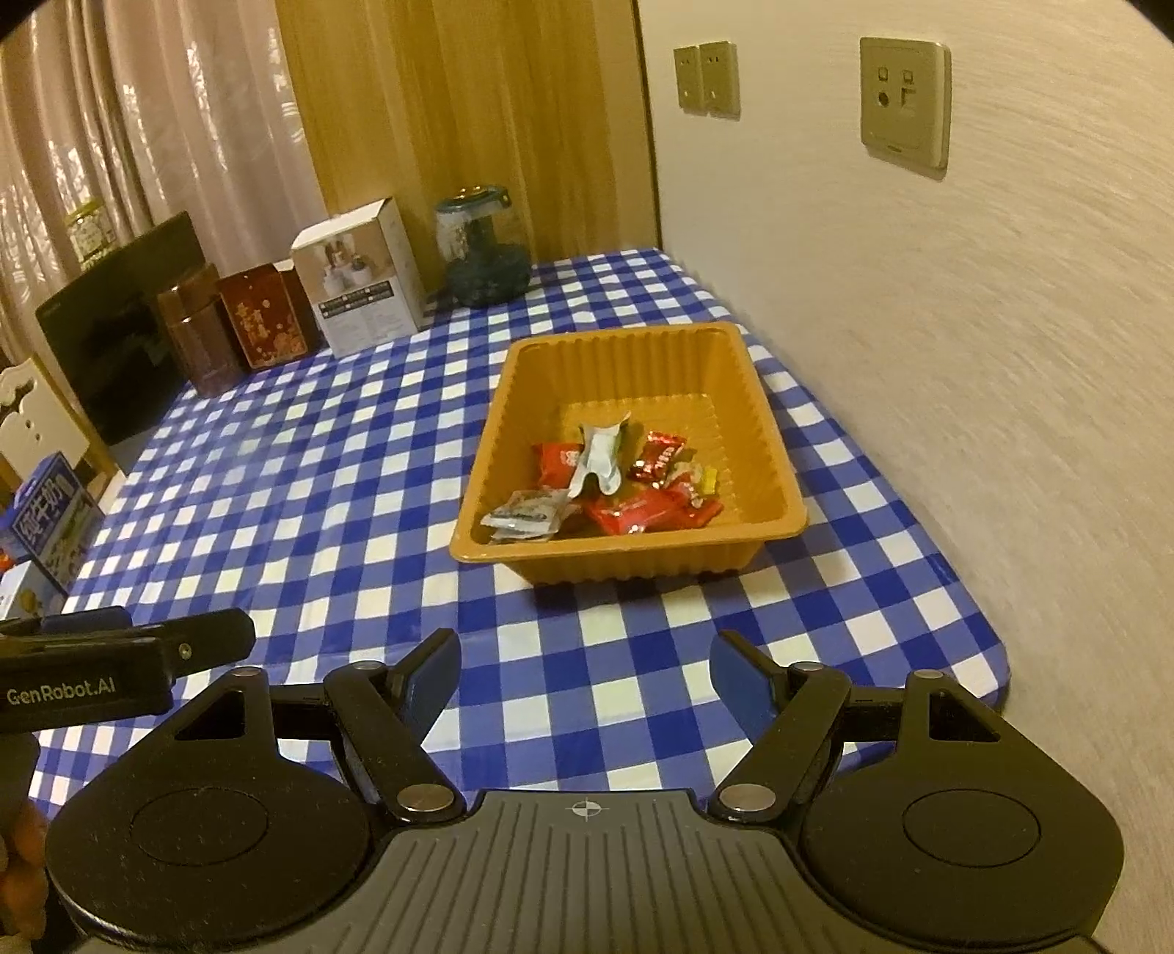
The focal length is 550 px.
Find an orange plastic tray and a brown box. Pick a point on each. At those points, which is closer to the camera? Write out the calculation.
Orange plastic tray: pixel (682, 379), depth ≈ 50.3 cm
Brown box: pixel (266, 303), depth ≈ 65.7 cm
Comparison: 50.3 < 65.7
Closer: orange plastic tray
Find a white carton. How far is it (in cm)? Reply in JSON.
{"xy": [356, 266], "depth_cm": 62.8}
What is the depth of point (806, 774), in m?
0.061
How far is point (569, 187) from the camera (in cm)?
73.9
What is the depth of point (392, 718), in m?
0.074
